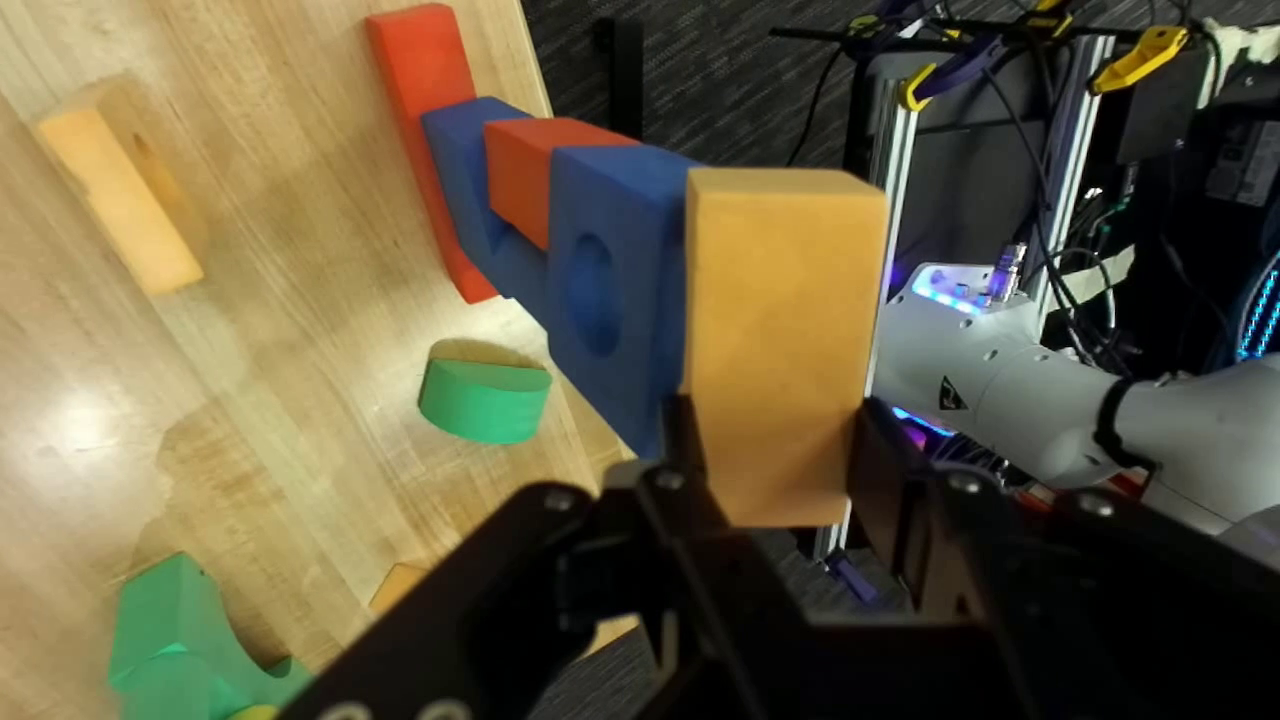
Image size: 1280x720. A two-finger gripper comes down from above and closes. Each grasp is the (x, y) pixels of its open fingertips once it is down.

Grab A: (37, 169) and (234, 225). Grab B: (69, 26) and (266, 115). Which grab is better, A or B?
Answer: A

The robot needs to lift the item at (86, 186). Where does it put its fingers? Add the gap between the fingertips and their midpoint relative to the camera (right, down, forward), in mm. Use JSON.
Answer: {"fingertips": [[79, 207], [186, 168]], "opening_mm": 44, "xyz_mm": [-218, -74, 316]}

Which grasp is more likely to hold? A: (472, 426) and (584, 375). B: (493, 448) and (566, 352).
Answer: B

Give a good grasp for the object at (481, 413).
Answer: [[470, 450], [514, 336]]

